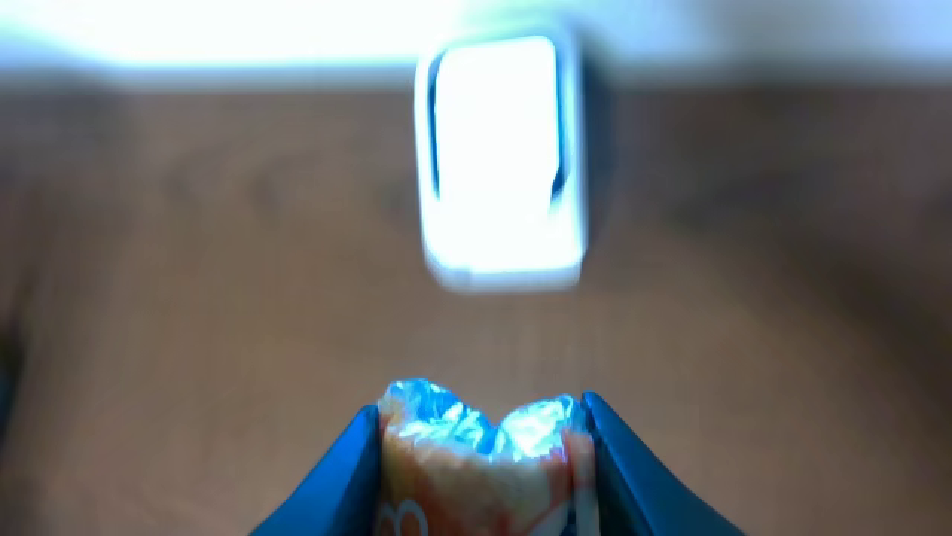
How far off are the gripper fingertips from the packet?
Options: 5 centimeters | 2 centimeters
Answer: 2 centimeters
